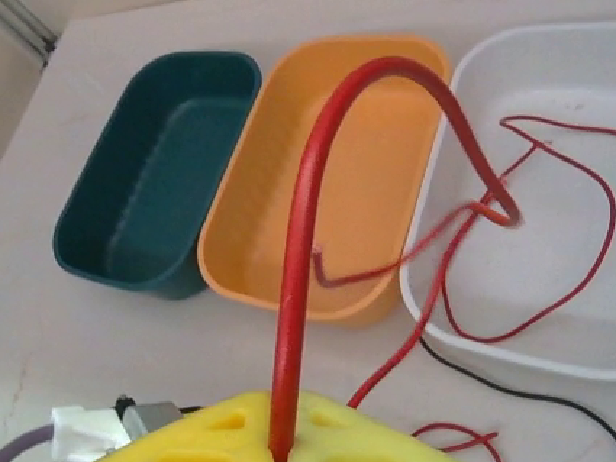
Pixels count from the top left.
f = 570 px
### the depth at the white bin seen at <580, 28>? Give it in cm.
Around 40.6 cm.

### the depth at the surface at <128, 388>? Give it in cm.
Around 49.5 cm.

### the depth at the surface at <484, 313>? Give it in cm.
Around 40.9 cm.

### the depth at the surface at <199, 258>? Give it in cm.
Around 44.3 cm.

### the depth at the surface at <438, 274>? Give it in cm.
Around 42.1 cm.

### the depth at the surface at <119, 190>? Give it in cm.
Around 57.3 cm.

